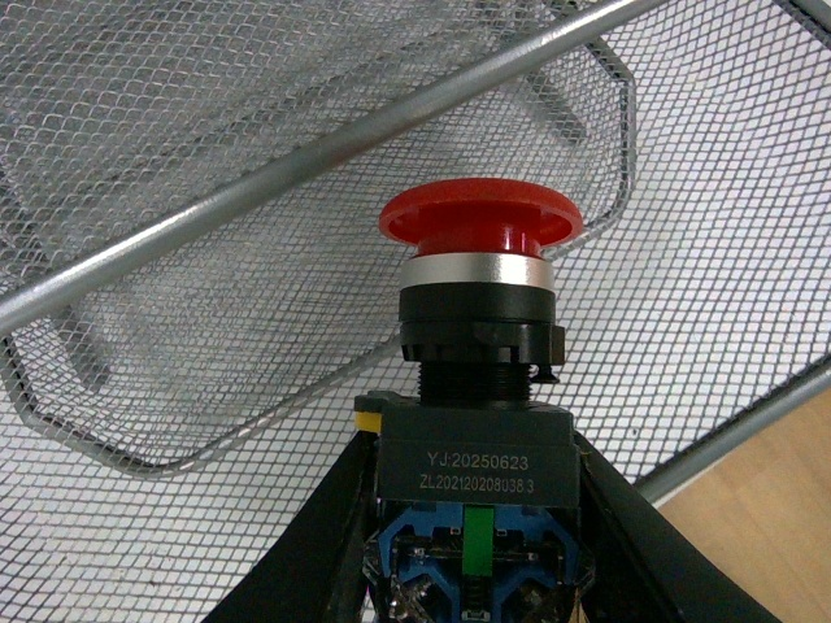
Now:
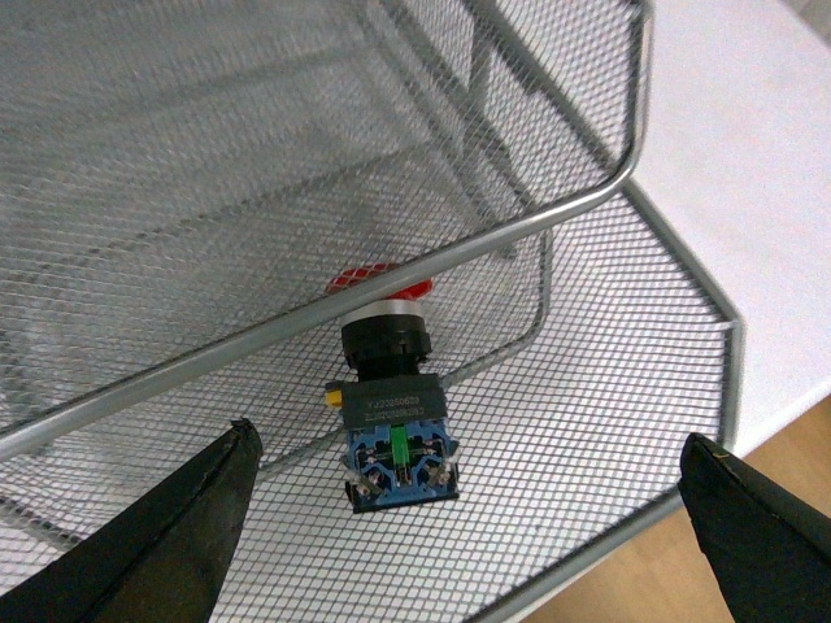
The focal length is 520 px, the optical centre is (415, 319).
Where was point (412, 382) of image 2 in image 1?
moved
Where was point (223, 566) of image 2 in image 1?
on the gripper
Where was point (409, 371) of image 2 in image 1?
moved
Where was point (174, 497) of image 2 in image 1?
on the gripper
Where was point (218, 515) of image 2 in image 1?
on the gripper
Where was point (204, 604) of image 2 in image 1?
on the gripper
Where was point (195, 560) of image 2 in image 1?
on the gripper
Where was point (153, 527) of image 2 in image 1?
on the gripper
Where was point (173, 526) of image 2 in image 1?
on the gripper
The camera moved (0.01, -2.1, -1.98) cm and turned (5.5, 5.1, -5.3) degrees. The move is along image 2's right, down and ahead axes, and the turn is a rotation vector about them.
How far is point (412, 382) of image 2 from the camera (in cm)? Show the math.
Match in image 1: it moved, so can't triangulate
Depth: about 17.1 cm
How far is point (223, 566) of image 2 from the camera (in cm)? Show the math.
Match in image 1: it moves with the camera, so can't triangulate
Depth: about 9.0 cm
